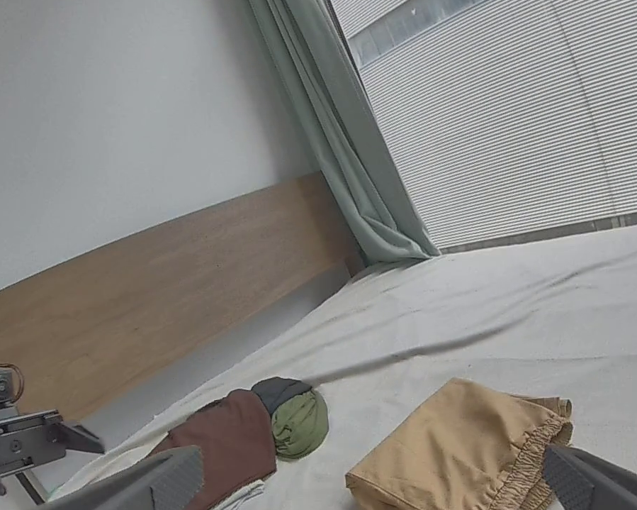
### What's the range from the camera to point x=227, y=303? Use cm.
120.4 cm

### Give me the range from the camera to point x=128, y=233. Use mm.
1069 mm

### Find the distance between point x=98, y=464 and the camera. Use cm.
78.0 cm

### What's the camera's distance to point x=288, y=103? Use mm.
1586 mm

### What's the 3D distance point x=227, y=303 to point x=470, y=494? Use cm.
100.0 cm

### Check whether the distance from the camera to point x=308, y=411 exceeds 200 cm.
no

